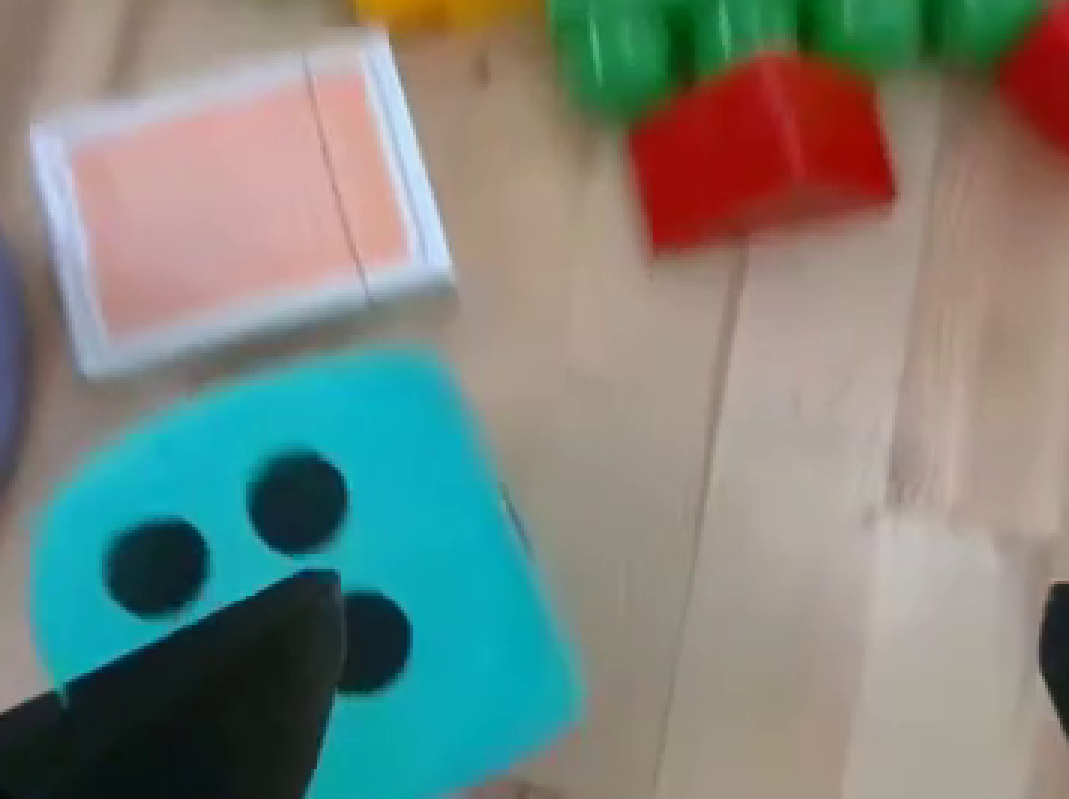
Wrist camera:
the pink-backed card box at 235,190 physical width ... 89 millimetres
